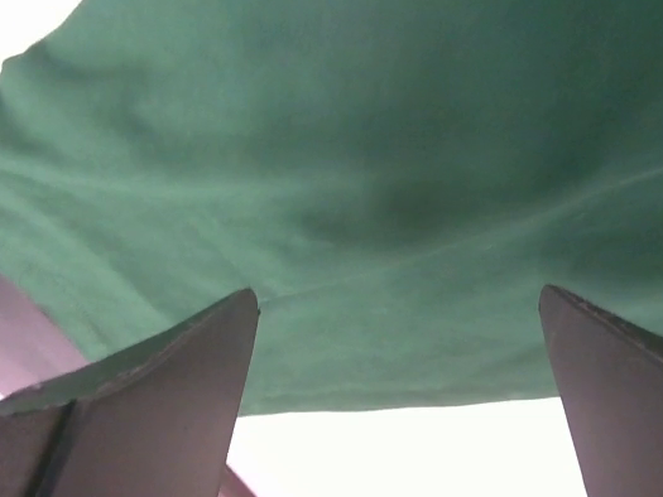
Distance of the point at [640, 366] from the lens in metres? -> 0.084 metres
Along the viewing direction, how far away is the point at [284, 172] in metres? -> 0.172 metres
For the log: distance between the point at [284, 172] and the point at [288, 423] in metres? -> 0.199 metres
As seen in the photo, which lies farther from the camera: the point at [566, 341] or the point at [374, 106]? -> the point at [374, 106]
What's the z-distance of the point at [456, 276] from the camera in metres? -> 0.190 metres
